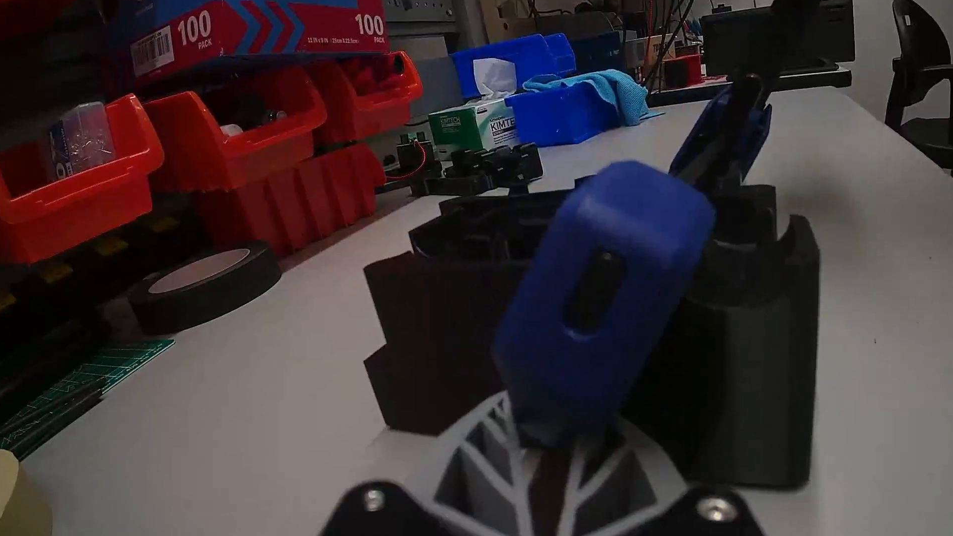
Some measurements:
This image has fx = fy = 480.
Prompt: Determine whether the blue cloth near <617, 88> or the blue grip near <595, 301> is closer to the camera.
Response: blue grip

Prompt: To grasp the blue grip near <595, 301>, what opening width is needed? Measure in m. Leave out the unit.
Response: 0.025

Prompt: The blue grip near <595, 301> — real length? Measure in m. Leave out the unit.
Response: 0.056

